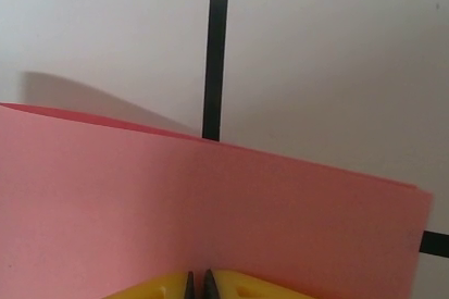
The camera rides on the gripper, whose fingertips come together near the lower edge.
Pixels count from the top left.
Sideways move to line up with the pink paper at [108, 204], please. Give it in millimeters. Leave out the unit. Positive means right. -22
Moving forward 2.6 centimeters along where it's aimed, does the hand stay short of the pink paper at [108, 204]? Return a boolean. False
